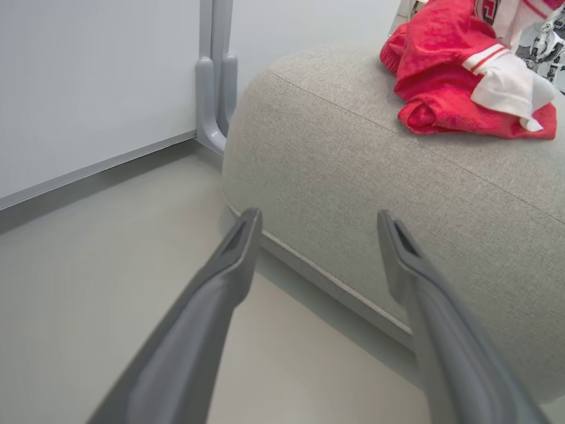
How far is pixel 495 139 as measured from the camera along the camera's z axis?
277 millimetres

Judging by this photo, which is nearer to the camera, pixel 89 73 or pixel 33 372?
pixel 33 372

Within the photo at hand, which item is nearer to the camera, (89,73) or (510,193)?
(510,193)

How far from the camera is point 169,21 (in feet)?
1.56

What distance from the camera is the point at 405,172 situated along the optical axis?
28.3 cm

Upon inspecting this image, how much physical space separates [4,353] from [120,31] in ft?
1.50

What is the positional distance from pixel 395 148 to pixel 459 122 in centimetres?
6.4

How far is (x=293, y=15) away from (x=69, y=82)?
52.7 centimetres

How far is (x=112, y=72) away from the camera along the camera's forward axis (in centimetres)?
45.6

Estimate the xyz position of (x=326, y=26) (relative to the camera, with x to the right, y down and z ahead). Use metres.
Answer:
(0.131, -0.548, 0.812)

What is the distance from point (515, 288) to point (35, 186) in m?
0.65

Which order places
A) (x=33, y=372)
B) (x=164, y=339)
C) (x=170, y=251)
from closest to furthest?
(x=164, y=339) → (x=33, y=372) → (x=170, y=251)

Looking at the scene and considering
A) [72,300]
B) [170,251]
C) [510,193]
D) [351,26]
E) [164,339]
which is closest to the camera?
[164,339]

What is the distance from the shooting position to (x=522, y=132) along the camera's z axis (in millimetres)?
273

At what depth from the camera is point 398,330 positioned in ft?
1.26

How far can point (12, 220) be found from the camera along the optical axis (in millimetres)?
501

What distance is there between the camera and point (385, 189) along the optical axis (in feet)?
0.97

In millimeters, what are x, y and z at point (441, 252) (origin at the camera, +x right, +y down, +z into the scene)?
(166, 42, 285)

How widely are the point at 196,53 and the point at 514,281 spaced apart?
618 mm

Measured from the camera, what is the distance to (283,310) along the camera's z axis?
48.0 centimetres

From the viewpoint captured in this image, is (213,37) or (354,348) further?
(213,37)

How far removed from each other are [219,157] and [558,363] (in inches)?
27.93

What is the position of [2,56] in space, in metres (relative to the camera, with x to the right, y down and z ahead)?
(-0.332, -0.184, 0.344)
